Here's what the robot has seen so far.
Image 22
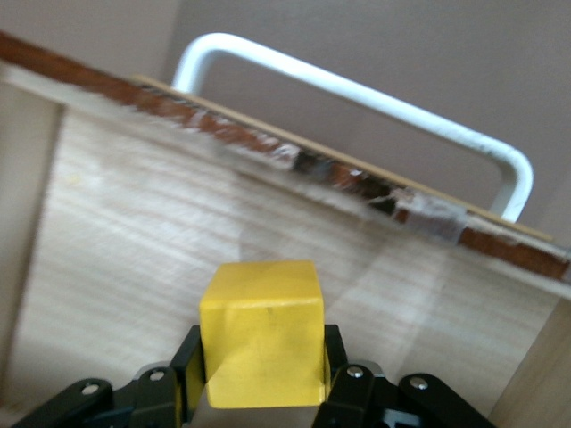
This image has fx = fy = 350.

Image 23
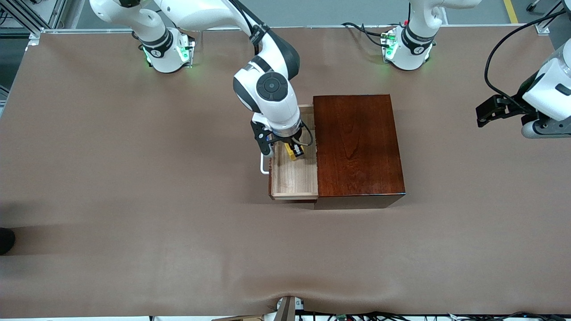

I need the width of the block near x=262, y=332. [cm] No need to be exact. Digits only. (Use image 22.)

5

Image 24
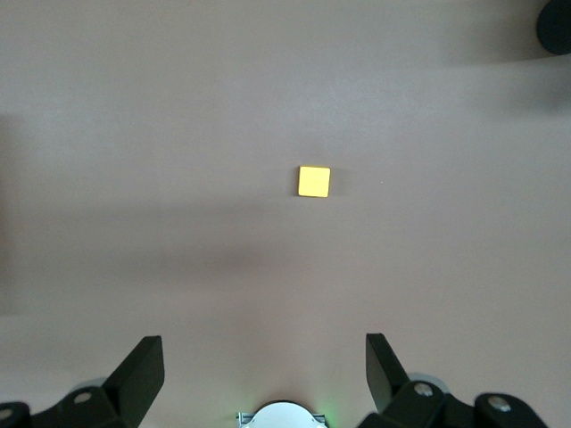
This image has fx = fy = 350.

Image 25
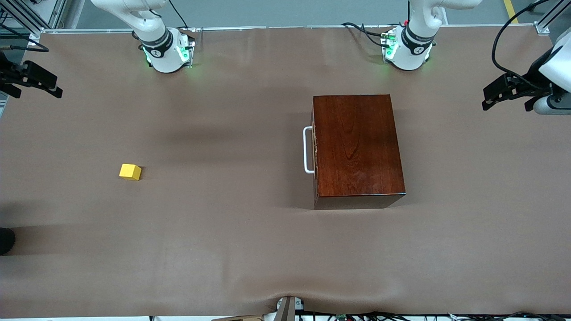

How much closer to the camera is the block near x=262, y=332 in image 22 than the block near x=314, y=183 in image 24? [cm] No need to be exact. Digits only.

45

